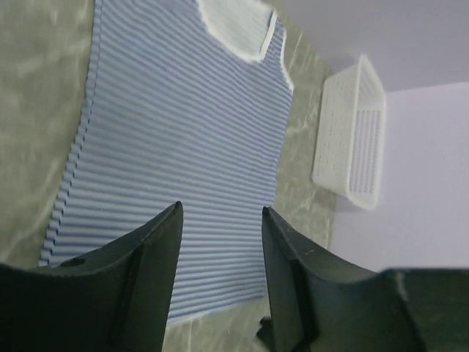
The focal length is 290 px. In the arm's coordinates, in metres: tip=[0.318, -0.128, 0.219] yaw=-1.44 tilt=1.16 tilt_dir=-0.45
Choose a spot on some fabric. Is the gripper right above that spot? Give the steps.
Fabric: at (183, 124)
Spot straight below the gripper: (60, 193)
Offset right in the image ≈ 0.154 m
Offset up in the image ≈ 0.089 m
Image right, in the arm's axes = (cos(yaw), sin(yaw)) = (cos(-1.44), sin(-1.44)) = (0.130, -0.991)
Image up, in the arm's axes = (-sin(yaw), cos(yaw)) = (0.991, 0.130)
Move = offset right × image right + offset up × image up = 0.154 × (0.130, -0.991) + 0.089 × (0.991, 0.130) = (0.108, -0.141) m
Goal = tip + move = (0.318, -0.128) + (0.108, -0.141) = (0.426, -0.269) m
Distance to move = √(0.108² + (-0.141)²) = 0.178 m
Lined up (within 0.02 m)? 0.178 ≥ 0.02, so no
